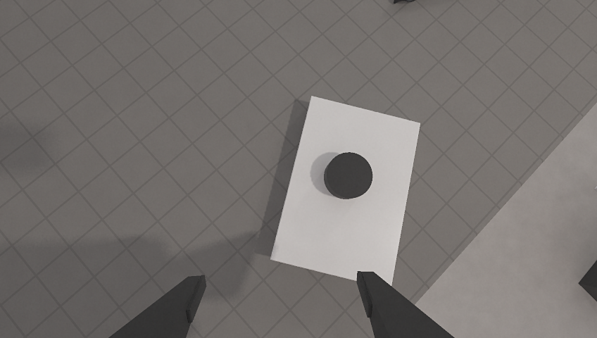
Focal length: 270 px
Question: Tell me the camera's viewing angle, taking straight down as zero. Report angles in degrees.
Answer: 9 deg

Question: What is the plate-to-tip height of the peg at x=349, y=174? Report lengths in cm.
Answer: 1.3 cm

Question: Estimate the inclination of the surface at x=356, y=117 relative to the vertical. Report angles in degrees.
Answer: 90 deg

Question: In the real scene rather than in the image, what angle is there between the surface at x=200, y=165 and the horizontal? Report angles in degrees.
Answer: 0 deg

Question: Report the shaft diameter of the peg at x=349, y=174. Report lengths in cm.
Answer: 2.9 cm

